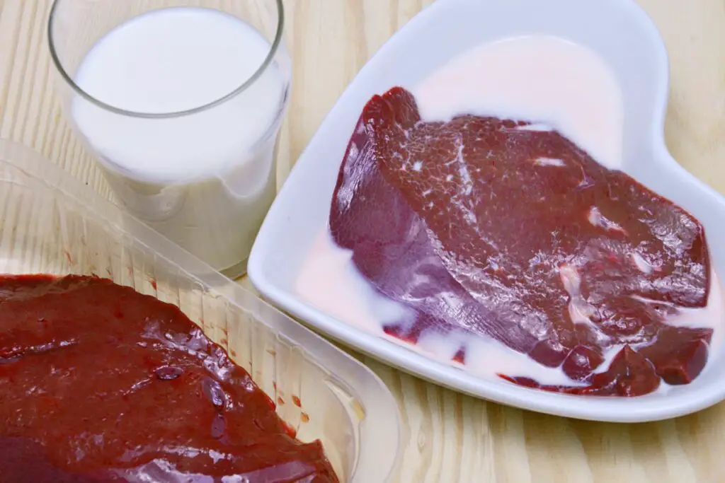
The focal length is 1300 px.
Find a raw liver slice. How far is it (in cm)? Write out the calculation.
Position in the image: (521, 247)
Endpoints: (344, 157), (710, 336)
Span in pixels = √((710 - 344)² + (336 - 157)²) = 407 px
Actual span ≈ 14.5 cm
Distance from the camera = focal length · actual span / span in pixels = 1300 · 14.5 / 407 = 46.3 cm
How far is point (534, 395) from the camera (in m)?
0.42
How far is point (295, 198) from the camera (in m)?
0.46
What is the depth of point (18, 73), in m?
0.52
